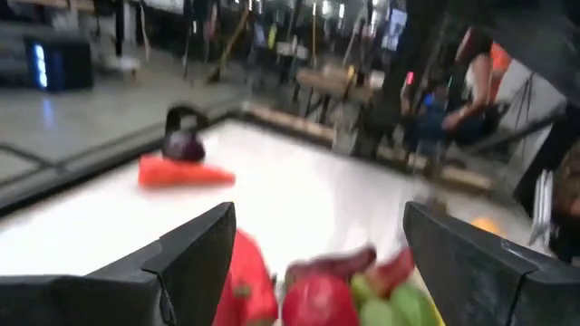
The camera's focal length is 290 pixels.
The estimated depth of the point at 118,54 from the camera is 423 cm.
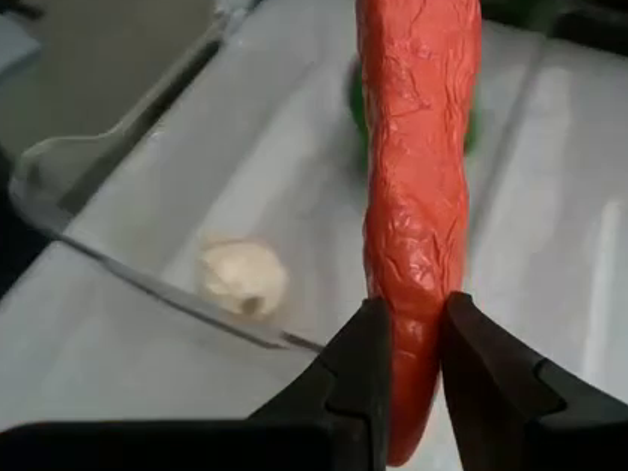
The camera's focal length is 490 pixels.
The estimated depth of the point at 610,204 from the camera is 28 cm.
